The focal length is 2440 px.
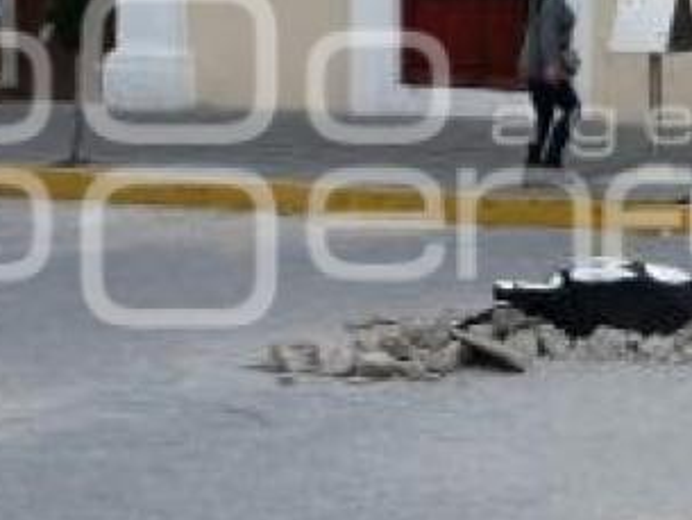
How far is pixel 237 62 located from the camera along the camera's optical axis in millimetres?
21285

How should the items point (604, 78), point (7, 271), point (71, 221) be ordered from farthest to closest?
point (604, 78) → point (71, 221) → point (7, 271)

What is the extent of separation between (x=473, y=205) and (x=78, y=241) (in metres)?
2.31

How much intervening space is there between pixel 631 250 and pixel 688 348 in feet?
11.5

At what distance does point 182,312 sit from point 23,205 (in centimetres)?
521

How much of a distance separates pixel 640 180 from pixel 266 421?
6.76 meters

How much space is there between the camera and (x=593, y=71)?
61.6 ft

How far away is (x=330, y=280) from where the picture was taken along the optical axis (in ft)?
40.0

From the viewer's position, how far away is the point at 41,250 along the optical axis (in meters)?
13.8

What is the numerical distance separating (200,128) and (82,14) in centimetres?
145

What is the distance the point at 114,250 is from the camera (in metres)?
13.7

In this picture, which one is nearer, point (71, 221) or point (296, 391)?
point (296, 391)

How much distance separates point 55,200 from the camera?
1648cm

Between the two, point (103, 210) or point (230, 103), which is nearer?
point (103, 210)

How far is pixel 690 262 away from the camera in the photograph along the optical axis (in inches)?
487

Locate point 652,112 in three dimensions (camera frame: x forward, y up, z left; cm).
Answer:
(1696, 103, -214)

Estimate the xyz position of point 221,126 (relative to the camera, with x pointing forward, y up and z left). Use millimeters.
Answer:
(19968, 1092, 1013)

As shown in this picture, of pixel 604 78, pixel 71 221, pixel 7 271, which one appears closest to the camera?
pixel 7 271

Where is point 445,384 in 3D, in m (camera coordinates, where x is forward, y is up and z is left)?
(9.19, -0.47, -0.38)

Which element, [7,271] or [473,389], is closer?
[473,389]

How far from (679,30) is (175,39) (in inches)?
256

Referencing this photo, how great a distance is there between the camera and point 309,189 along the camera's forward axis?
15.3 metres

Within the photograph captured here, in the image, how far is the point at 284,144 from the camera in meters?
18.3
